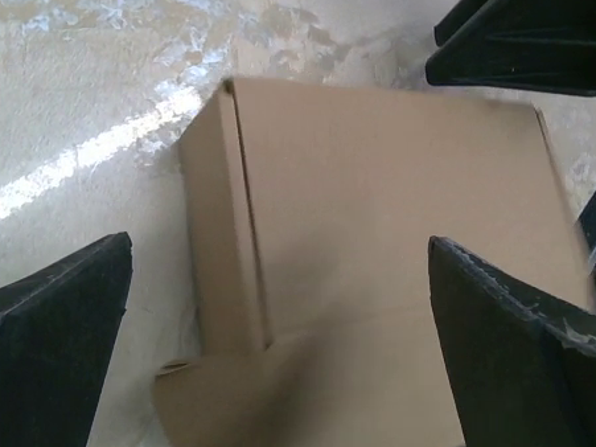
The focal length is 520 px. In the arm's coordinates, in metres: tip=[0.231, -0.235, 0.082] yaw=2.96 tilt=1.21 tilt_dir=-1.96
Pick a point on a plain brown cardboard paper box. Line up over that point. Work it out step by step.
Plain brown cardboard paper box: pixel (321, 189)
Where the gripper would land: (245, 256)
Gap right in the image ≈ 0.029 m
Gap up in the image ≈ 0.026 m
Image right, in the arm's axes = (cos(yaw), sin(yaw)) = (cos(2.96), sin(2.96)) = (-0.984, 0.181)
Image up, in the arm's axes = (-sin(yaw), cos(yaw)) = (-0.181, -0.984)
Move = gap right × image right + gap up × image up = 0.029 × (-0.984, 0.181) + 0.026 × (-0.181, -0.984) = (-0.033, -0.020) m
Target = tip + move = (0.231, -0.235) + (-0.033, -0.020) = (0.198, -0.255) m
Distance to move = √((-0.033)² + (-0.020)²) = 0.039 m
Lined up already (within 0.02 m)? 0.039 ≥ 0.02, so no
